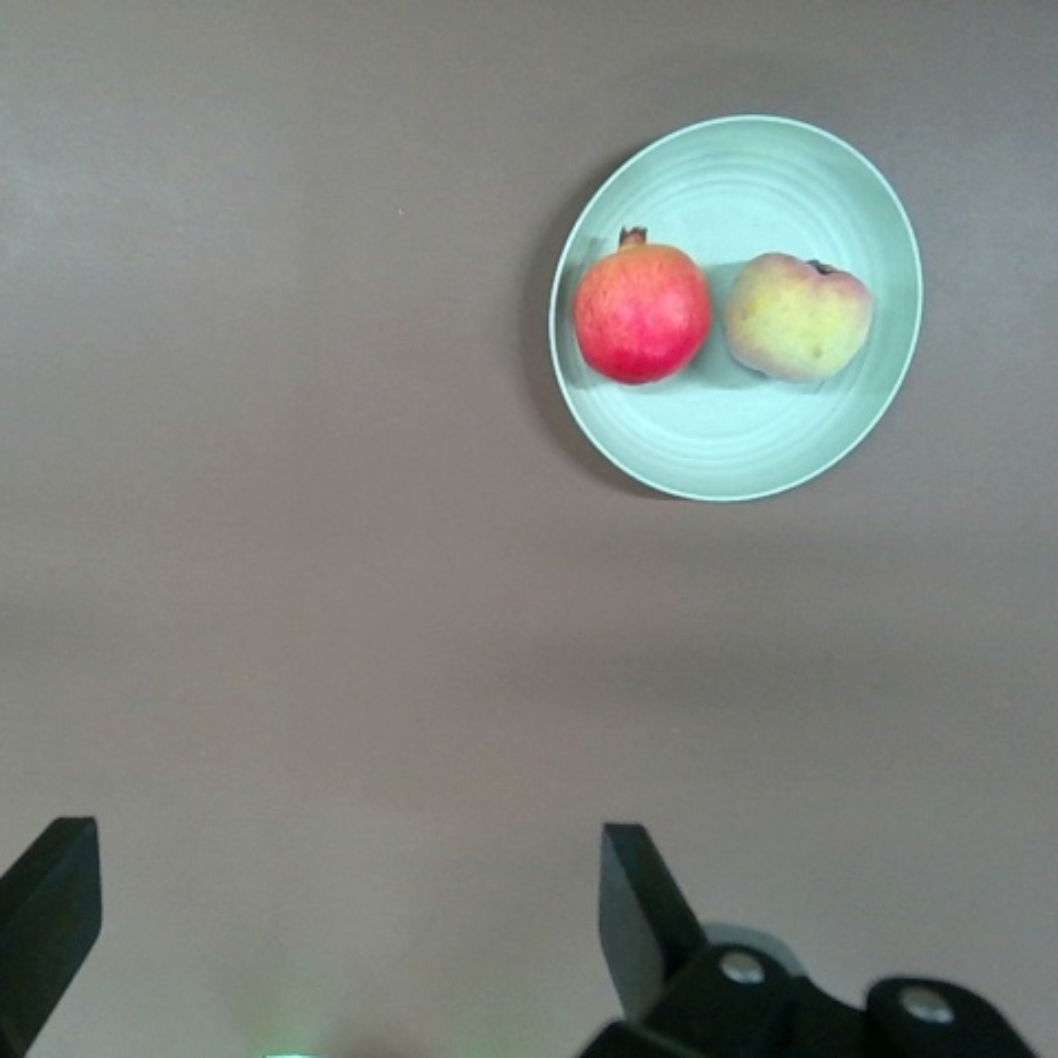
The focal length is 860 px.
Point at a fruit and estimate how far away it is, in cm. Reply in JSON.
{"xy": [640, 303], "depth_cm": 45.8}
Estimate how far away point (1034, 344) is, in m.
0.537
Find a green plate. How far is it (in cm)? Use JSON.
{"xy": [728, 188], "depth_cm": 51.0}
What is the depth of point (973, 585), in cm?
57.2
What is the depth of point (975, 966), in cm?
63.4
